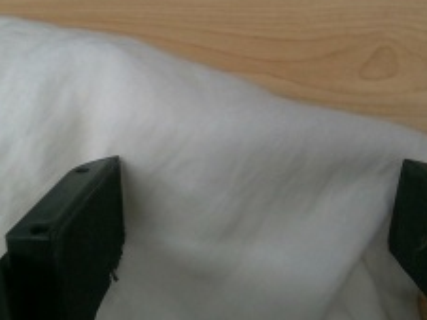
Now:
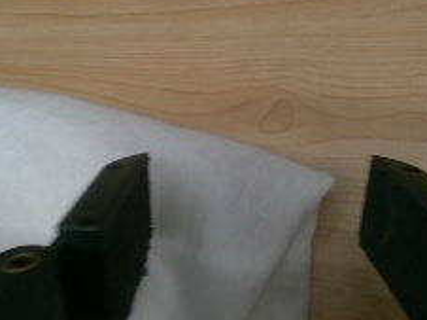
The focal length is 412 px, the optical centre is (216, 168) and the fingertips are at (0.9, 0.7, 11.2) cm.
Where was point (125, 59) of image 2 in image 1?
[209, 8]
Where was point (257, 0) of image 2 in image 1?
out of view
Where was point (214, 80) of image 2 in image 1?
[307, 27]
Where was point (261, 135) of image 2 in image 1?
[362, 82]
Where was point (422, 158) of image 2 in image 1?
out of view
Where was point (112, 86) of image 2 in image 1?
[196, 33]
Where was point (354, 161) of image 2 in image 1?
out of view
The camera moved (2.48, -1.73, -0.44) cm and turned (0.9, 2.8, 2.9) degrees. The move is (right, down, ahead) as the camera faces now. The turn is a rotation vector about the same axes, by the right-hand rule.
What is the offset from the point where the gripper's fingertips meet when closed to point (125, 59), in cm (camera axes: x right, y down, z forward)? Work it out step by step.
Same point in image 1: (209, 8)
Lens distortion: small
Corrected for the turn = (209, 8) rotated by (-0.9, -2.8, -2.9) degrees = (181, 16)
Shift in x = 181 - 125 = 56 px
Pixels from centre = 181 - 216 = -35 px
Depth = (focal length * move right - pixels from centre * move ahead) / shift = (412 * 2.48 - (-35) * (-0.44)) / 56 = (1021.76 - 15.4) / 56 = 1006.36 / 56 = 18.0 cm
Right of the camera = (x - centre x) * depth / focal length = (125 - 216) * 18.0 / 412 = -4.0 cm
Down from the camera = (y - centre y) * depth / focal length = (59 - 168) * 18.0 / 412 = -4.8 cm
Offset = (right, down, depth) - fingertips = (-4.0, -4.8, 18.0) - (0.9, 0.7, 11.2) = (-4.9, -5.5, 6.8) cm
Between the fingers? no
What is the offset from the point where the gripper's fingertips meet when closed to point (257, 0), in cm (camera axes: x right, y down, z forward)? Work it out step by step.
Same point in image 1: out of view, so can't triangulate
Depth ≈ 17.3 cm
Right of the camera = (x - centre x) * depth / focal length = (257 - 216) * 17.3 / 412 = 1.7 cm
Down from the camera = (y - centre y) * depth / focal length = (0 - 168) * 17.3 / 412 = -7.1 cm
Offset = (right, down, depth) - fingertips = (1.7, -7.1, 17.3) - (0.9, 0.7, 11.2) = (0.8, -7.8, 6.1) cm
Between the fingers? no
